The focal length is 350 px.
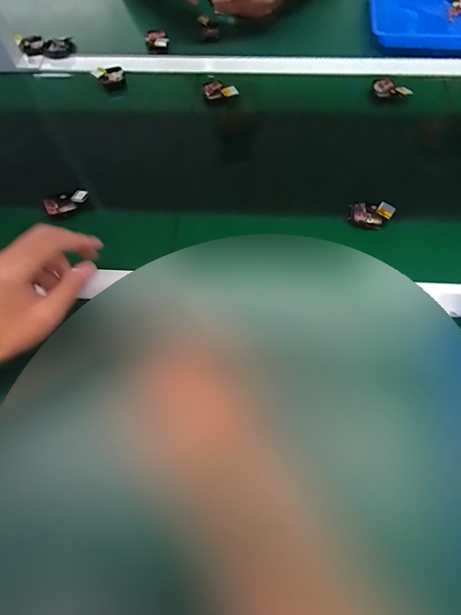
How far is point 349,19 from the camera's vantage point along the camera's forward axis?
797mm

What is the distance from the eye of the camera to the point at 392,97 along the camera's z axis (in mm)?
556

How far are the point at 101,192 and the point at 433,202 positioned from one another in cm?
192.6

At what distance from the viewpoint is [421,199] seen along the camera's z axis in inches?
77.15

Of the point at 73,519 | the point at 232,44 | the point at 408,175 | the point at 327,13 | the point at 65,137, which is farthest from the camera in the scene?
the point at 408,175

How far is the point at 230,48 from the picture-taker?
0.676 meters

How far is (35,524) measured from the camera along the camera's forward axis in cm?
38.9

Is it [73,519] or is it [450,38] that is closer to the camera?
[73,519]

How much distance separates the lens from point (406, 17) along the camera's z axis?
69.8 cm

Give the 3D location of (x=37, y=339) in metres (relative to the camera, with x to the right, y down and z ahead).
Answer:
(-0.187, 0.030, 0.335)

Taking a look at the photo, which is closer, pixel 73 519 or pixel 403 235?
pixel 73 519

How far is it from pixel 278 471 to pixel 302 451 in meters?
0.040

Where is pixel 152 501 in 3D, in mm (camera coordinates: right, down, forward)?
(-96, 240, 428)

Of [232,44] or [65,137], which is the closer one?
[65,137]

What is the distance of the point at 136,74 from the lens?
58.7cm

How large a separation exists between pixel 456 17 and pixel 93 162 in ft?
2.374

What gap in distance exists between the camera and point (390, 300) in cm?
41.1

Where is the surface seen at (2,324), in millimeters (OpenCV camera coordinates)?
(-205, 16, 312)

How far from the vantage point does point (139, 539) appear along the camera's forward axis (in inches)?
16.11

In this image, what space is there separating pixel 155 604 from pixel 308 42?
1.061 meters

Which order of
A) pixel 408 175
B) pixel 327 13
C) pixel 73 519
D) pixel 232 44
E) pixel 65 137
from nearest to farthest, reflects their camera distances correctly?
pixel 73 519
pixel 65 137
pixel 232 44
pixel 327 13
pixel 408 175

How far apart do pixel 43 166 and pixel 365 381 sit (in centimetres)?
64.0

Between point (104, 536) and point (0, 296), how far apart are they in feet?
0.985
